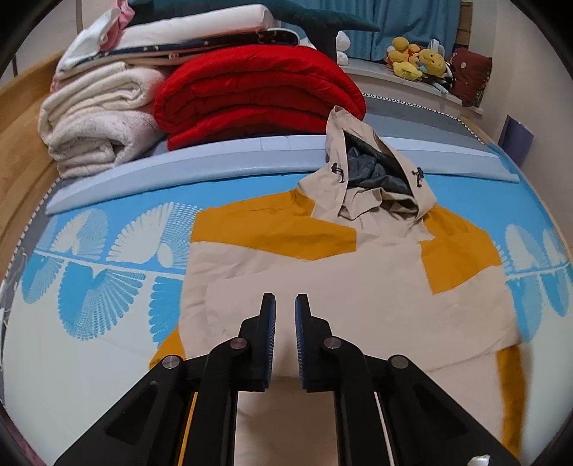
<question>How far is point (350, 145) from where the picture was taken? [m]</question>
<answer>Depth: 0.458 m.</answer>
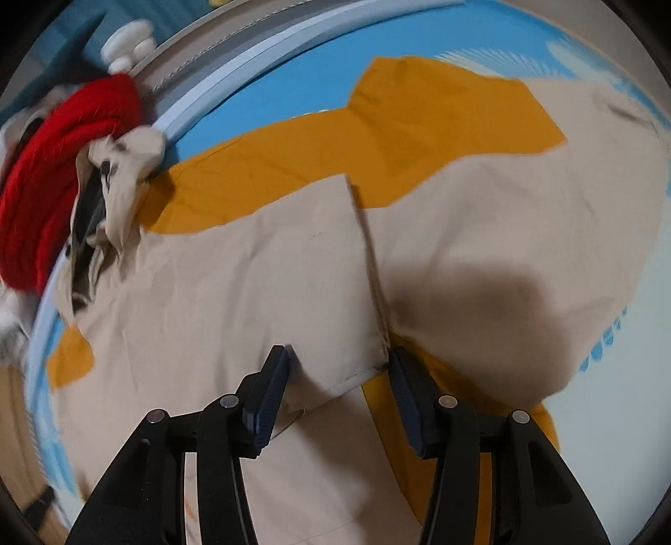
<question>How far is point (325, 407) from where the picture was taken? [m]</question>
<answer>Depth: 0.120 m.</answer>
